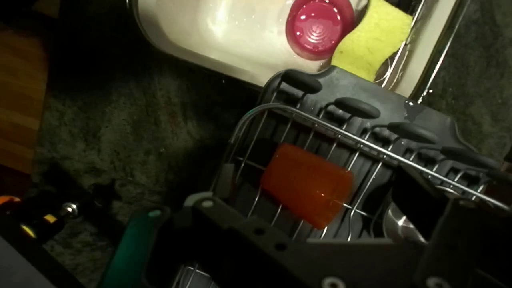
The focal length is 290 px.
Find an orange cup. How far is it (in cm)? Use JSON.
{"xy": [307, 181], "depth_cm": 31.1}
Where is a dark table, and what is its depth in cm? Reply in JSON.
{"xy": [168, 124], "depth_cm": 42.1}
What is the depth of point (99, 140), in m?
0.434
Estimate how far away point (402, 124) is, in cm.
27.3
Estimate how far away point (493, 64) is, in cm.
37.0
